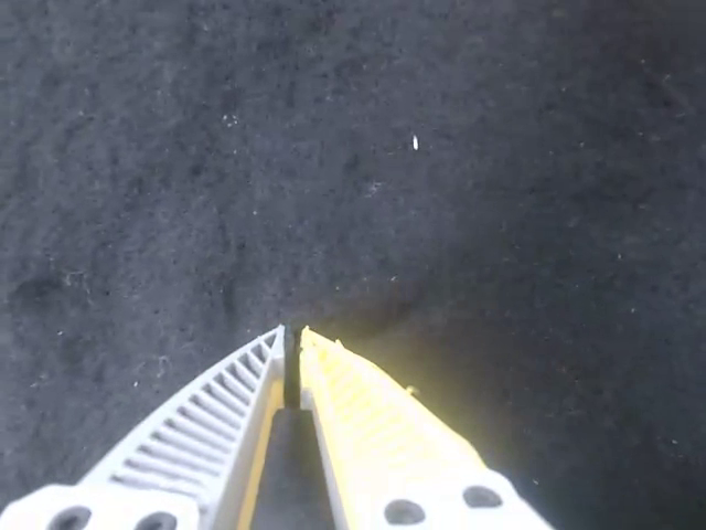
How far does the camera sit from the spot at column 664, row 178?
13.4cm
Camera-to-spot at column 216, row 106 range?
14.2cm
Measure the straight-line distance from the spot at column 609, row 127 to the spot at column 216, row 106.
10.8cm
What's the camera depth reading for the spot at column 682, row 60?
13.6cm
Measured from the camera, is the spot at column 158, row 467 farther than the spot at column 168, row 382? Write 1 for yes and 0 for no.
0
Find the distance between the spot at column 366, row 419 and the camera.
9.2cm
